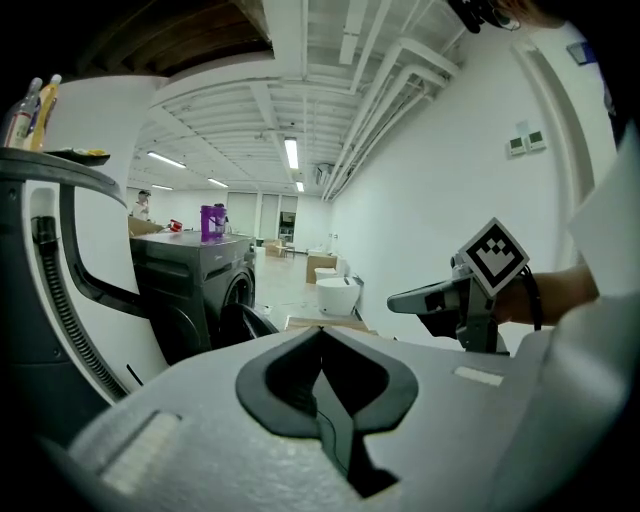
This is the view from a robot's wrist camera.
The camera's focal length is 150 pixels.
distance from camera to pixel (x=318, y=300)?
About 2.253 meters.
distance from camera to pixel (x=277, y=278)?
About 3.316 meters.
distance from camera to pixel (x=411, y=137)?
About 1.185 meters.
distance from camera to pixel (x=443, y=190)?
About 0.879 meters.
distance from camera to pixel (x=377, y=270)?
About 1.780 meters.
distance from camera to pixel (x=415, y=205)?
About 1.202 meters.
